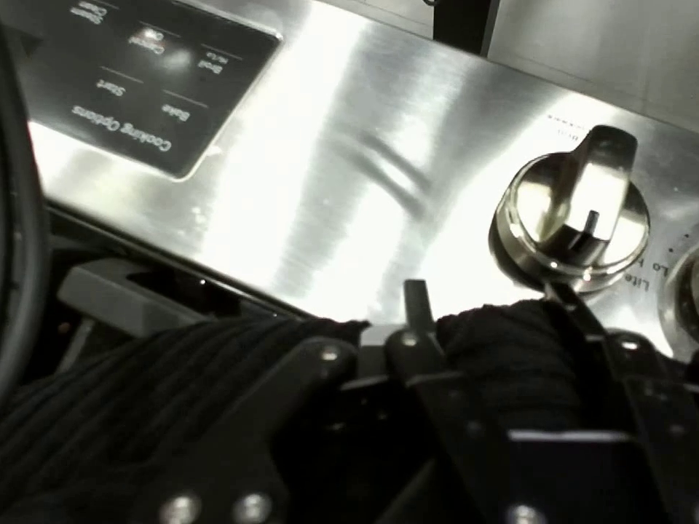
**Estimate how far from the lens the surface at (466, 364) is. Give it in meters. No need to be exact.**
~0.14 m

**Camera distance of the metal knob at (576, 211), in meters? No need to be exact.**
~0.16 m

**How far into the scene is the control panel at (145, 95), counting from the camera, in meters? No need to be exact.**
~0.22 m

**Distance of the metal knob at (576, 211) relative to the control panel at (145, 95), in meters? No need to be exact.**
~0.17 m

